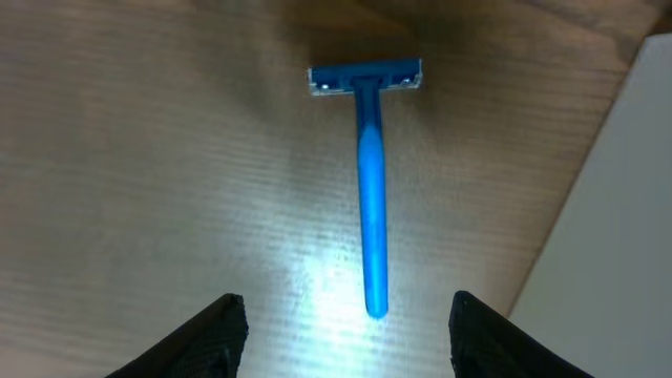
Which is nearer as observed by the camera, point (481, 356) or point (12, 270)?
point (481, 356)

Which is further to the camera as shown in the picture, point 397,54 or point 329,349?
point 329,349

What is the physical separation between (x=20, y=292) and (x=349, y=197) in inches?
6.66

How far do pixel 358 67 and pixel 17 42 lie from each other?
13.2 centimetres

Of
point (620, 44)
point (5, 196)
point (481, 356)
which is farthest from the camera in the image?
point (5, 196)

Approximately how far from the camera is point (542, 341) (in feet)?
0.565

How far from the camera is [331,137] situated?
0.142 m

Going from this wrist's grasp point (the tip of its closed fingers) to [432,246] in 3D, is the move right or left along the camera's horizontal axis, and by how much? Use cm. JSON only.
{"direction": "right", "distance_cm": 4.4}

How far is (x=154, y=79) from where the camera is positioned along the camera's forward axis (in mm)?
135

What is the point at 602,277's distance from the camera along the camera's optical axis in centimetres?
16.0

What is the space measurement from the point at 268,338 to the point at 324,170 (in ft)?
0.309

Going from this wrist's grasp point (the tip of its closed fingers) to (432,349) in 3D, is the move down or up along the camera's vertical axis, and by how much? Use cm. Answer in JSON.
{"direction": "down", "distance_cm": 4.9}

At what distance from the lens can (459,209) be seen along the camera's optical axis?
15.1 cm

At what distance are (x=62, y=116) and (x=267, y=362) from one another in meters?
0.149

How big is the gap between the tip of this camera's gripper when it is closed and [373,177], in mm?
53

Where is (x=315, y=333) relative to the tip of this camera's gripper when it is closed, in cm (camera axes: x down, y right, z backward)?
(3.9, -1.1, -7.8)

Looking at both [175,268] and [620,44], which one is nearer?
[620,44]

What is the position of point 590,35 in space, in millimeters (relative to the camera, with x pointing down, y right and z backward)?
(-59, 96, -129)

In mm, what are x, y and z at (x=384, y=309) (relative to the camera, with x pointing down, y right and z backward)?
(55, 21, -156)

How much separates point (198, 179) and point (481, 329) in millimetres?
124

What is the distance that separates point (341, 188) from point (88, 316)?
145 mm

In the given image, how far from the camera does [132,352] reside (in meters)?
0.178

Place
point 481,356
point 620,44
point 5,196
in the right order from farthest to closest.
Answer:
point 5,196 → point 620,44 → point 481,356

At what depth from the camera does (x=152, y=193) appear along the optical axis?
0.150 m

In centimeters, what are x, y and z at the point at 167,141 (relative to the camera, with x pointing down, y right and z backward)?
(-2.0, -7.2, -14.3)

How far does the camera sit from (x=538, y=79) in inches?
5.27

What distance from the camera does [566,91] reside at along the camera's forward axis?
135mm
